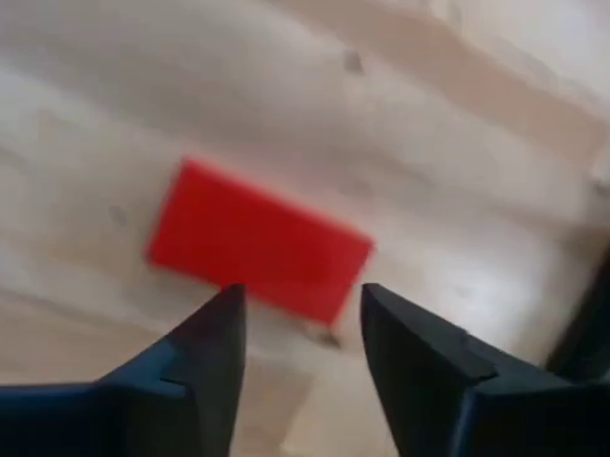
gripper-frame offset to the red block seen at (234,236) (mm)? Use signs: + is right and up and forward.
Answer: (-22, +7, +27)
